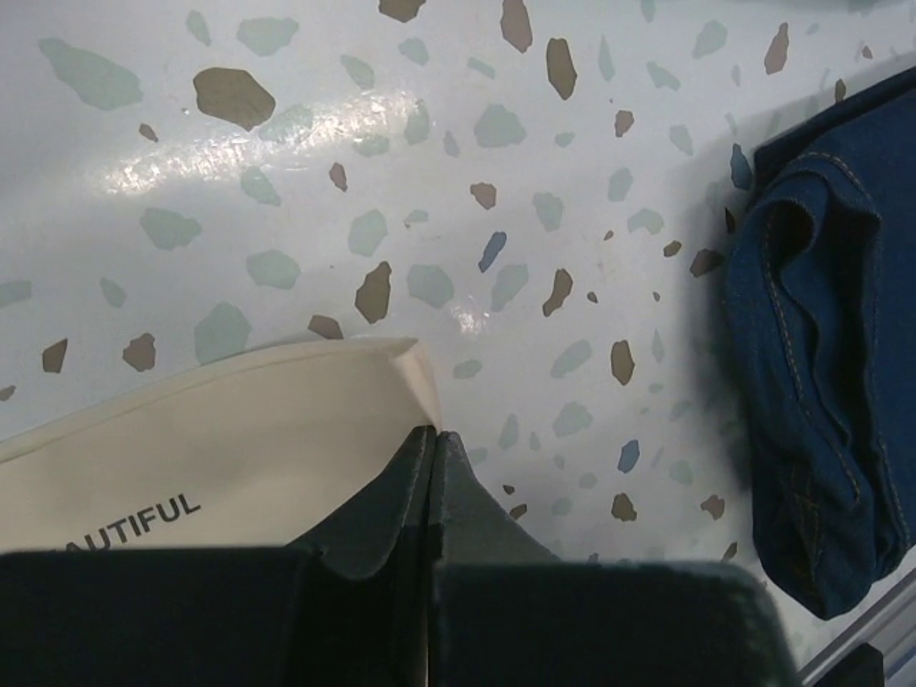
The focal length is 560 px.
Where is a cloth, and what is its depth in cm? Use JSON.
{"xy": [822, 275], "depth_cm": 23.6}
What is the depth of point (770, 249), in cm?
22.6
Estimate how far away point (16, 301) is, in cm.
14.5
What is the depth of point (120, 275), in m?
0.154
